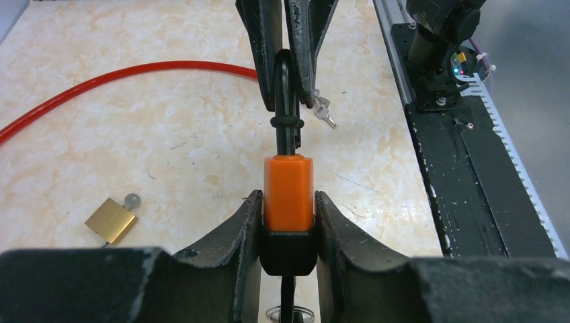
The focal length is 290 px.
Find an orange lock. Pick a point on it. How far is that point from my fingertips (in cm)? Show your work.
Where the fingertips would meet: at (289, 199), depth: about 14.9 cm
Orange lock: at (288, 185), depth: about 10.3 cm
Ahead = object depth - fingertip depth = 10.3 - 14.9 = -4.6 cm
Right of the fingertips: about -0.1 cm
Down from the fingertips: about -1.1 cm
Straight-line distance = sqrt(ahead^2 + right^2 + down^2) = sqrt((-4.6)^2 + (-0.1)^2 + (-1.1)^2) = 4.7 cm
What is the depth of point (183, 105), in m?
0.450
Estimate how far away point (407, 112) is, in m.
0.432
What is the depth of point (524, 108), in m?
0.427
